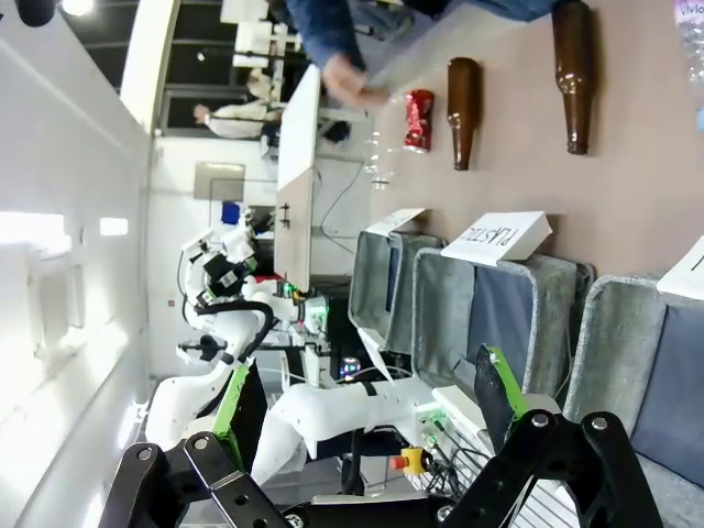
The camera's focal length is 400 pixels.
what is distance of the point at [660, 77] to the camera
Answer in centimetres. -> 25.1 centimetres.
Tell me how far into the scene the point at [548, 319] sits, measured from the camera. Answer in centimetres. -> 34.4 centimetres.
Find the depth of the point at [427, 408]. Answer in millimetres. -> 772 millimetres.
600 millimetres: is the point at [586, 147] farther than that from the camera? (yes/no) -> No.
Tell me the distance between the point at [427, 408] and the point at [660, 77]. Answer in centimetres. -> 70.2 centimetres.
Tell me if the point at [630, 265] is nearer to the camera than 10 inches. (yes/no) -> No.
